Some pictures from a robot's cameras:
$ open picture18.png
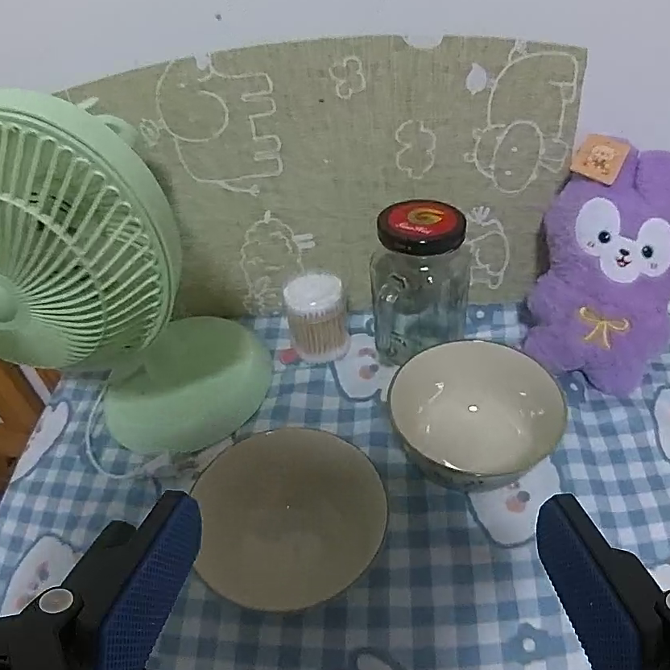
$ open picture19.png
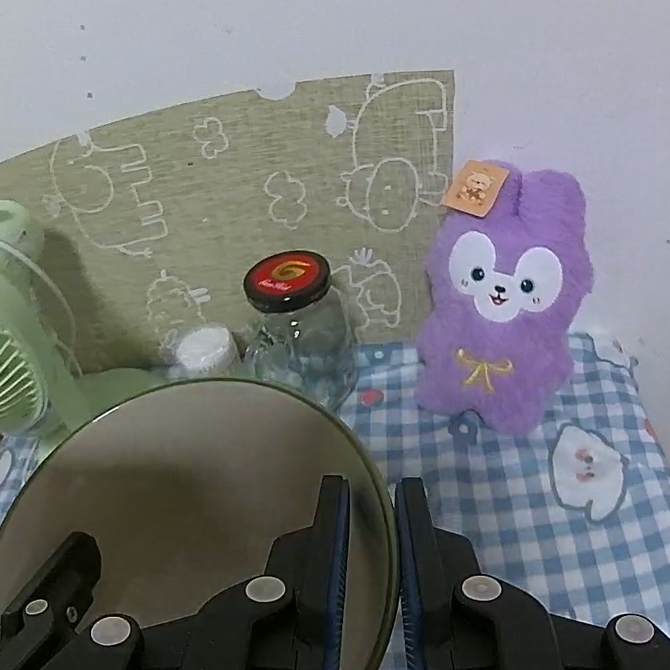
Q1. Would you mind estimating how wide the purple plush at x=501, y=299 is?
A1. Approximately 124 millimeters

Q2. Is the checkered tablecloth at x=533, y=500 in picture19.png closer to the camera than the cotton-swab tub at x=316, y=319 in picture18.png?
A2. Yes

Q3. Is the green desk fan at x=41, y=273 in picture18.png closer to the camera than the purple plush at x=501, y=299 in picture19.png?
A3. Yes

